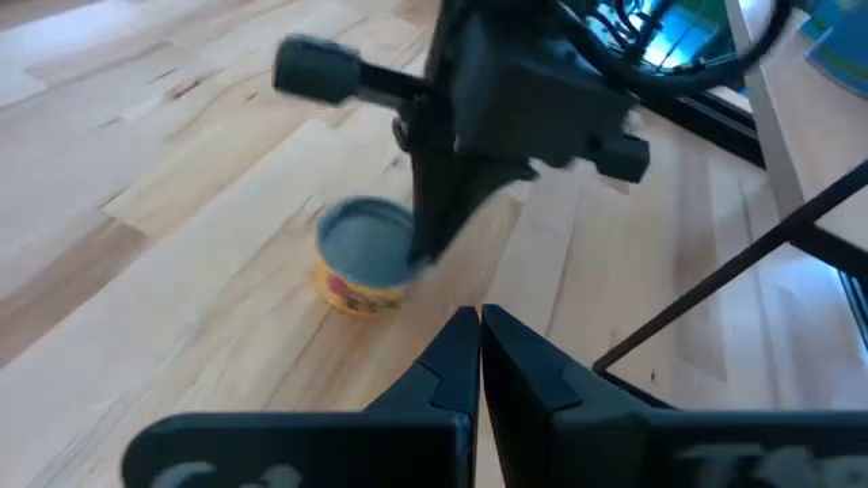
The real width of the small can is roughly 0.051 metres.
The small can is at a depth of 0.238 metres.
